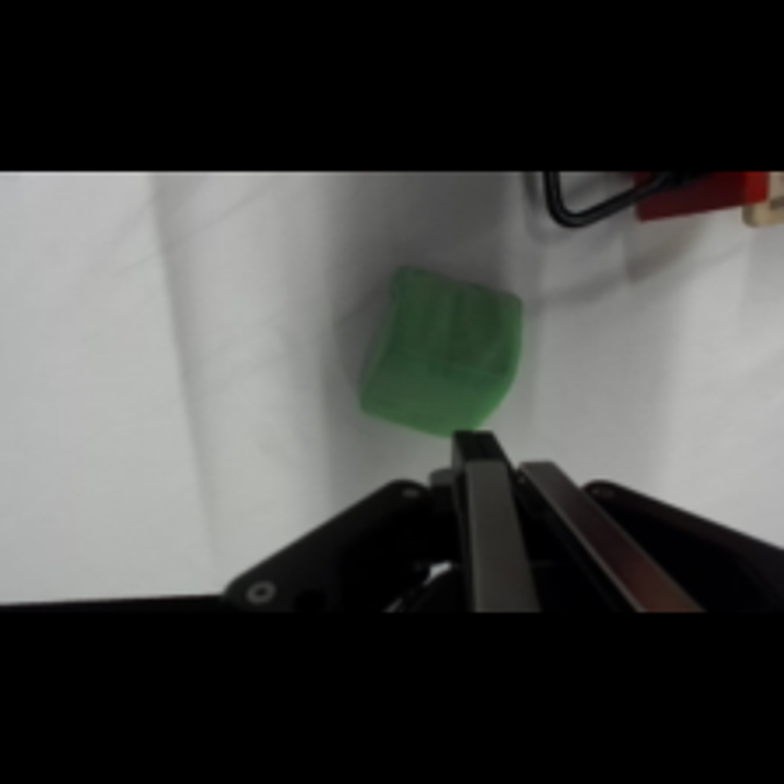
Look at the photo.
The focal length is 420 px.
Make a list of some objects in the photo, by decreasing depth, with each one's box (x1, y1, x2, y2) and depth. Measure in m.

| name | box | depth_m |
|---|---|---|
| green cube | [360, 270, 522, 438] | 0.246 |
| red block | [637, 172, 770, 220] | 0.192 |

